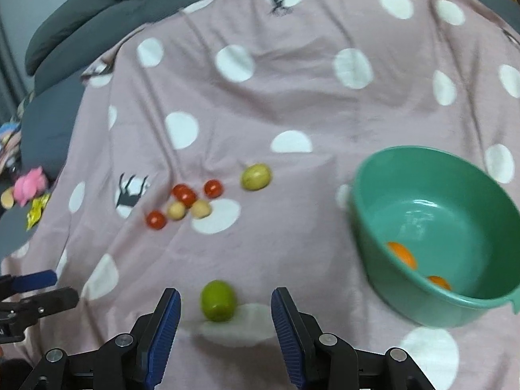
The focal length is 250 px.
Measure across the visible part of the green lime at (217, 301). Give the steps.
Physical size ≈ 3.4 cm
Endpoints: (200, 301), (237, 301)
Size in pixels = 237 - 200 = 37 px
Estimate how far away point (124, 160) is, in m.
0.41
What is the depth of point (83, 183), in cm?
46.4
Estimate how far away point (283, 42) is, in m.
0.31
